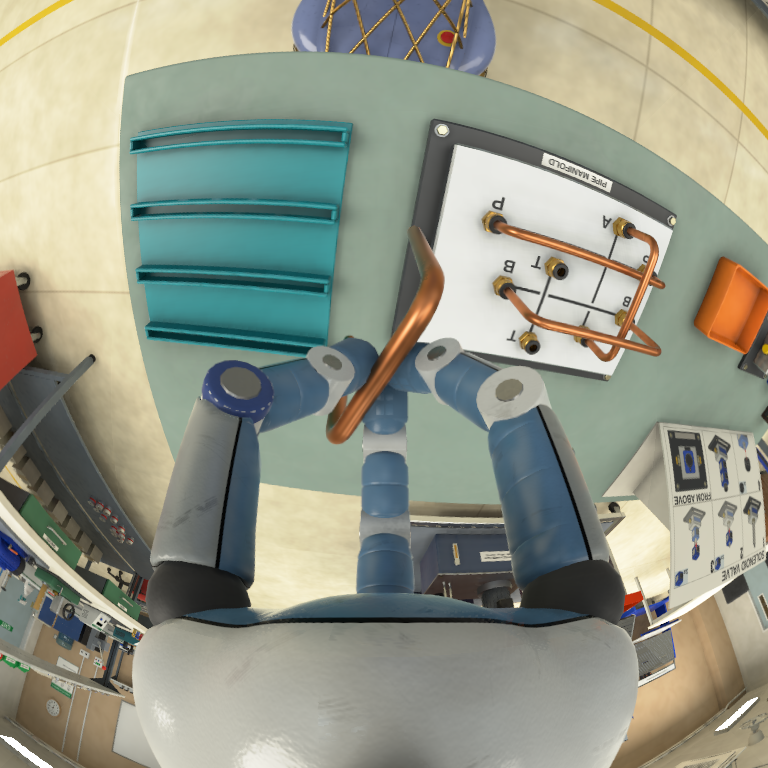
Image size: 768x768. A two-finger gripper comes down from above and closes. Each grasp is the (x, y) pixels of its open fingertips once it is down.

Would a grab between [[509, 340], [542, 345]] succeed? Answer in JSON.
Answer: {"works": true}

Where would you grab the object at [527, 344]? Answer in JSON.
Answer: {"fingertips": [[513, 342], [541, 338]]}

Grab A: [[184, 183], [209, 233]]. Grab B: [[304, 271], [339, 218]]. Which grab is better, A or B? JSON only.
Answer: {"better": "A", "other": "finger_hits_object"}

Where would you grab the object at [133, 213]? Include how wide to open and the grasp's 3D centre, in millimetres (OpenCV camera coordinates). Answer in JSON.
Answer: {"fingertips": [[226, 186], [226, 227]], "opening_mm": 40, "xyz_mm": [-147, -165, 273]}

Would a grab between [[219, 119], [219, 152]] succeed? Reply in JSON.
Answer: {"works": true}

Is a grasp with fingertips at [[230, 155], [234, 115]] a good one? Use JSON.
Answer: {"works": true}

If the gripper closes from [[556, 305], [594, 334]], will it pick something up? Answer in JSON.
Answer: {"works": false, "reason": "too_narrow"}

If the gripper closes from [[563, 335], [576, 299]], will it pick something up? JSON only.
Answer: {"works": true}

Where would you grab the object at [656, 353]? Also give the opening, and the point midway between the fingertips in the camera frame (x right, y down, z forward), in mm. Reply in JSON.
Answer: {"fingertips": [[568, 348], [592, 292]], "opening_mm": 55, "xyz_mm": [168, -54, 262]}

